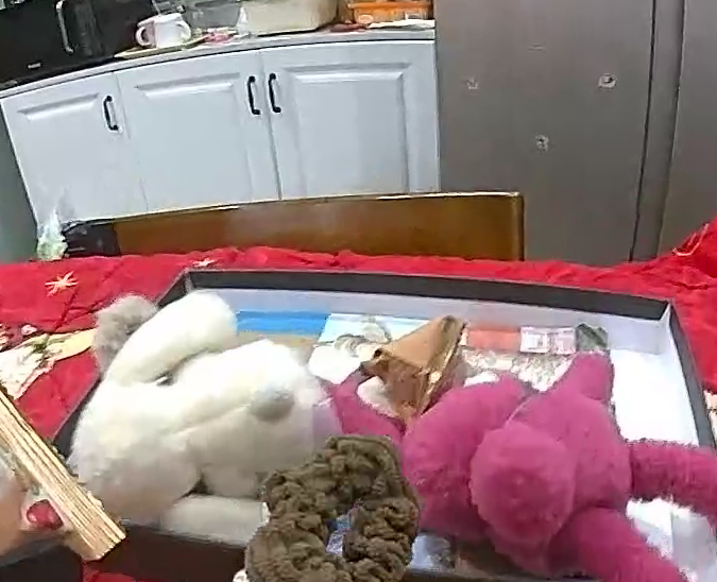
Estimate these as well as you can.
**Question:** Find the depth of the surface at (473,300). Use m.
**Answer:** That's 0.389 m.

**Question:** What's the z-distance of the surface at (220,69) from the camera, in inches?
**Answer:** Roughly 64.5 in from the viewpoint.

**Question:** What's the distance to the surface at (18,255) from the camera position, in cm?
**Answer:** I'd say 213.9 cm.

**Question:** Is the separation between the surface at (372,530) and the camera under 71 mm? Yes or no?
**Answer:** No.

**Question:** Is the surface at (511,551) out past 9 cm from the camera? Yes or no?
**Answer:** Yes.

